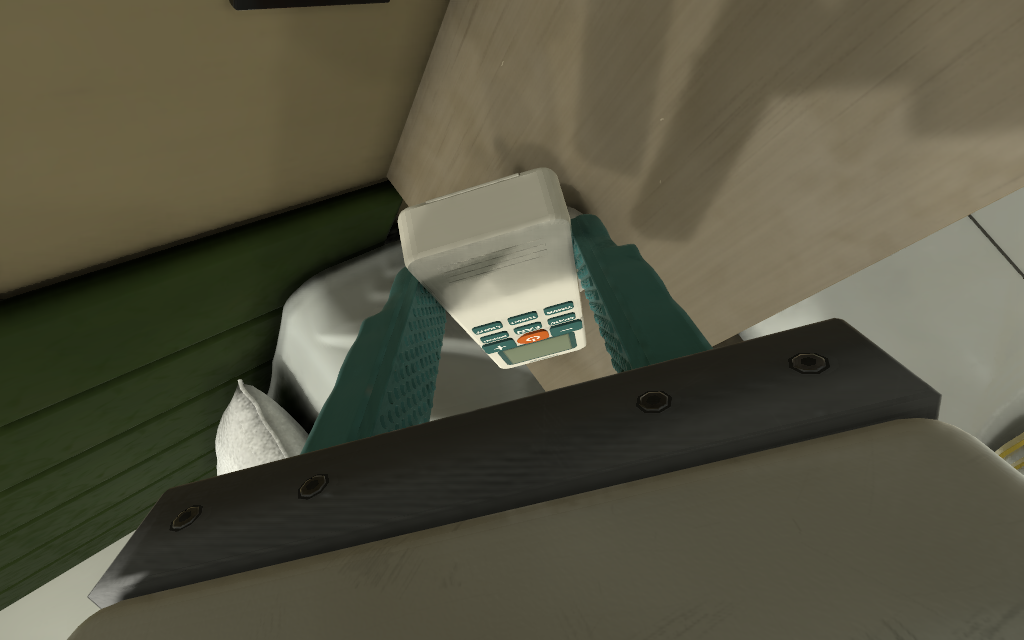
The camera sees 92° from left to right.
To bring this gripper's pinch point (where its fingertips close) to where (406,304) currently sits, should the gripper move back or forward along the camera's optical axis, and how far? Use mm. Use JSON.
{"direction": "back", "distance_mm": 34}

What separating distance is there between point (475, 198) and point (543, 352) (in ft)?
0.45

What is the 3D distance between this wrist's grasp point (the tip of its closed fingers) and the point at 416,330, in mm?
49

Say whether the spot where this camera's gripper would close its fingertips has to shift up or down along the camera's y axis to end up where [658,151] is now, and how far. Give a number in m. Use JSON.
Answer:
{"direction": "up", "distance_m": 0.097}

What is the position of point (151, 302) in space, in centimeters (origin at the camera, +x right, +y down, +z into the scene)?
(-32.6, -1.6, 45.2)

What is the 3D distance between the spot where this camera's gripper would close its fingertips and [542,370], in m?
0.36

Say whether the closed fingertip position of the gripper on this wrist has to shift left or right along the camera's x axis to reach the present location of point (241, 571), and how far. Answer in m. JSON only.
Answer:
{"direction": "left", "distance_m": 0.032}

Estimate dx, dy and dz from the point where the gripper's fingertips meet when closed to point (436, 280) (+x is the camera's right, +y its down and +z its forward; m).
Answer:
(-0.021, 0.006, -0.022)

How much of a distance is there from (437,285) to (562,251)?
0.140 ft

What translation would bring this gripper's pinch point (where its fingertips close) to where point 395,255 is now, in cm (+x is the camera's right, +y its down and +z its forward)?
(-14.9, -6.6, 46.7)

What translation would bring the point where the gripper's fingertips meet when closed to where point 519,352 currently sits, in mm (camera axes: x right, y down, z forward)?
(7, 36, 77)

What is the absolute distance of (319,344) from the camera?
0.59 m

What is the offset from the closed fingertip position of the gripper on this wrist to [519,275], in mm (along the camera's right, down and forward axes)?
(6, 3, -12)

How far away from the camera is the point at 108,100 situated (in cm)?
30.3

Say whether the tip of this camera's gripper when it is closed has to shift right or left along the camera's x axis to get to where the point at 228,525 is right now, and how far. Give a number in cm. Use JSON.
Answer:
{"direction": "left", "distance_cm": 3.7}

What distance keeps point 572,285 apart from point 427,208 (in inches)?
2.64

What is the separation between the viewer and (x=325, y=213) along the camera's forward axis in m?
0.53

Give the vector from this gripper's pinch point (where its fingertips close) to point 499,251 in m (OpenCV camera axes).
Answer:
(-0.001, -0.002, -0.032)

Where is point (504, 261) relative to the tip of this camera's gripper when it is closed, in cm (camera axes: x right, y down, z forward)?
(0.1, 0.0, -2.5)

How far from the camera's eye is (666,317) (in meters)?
0.10
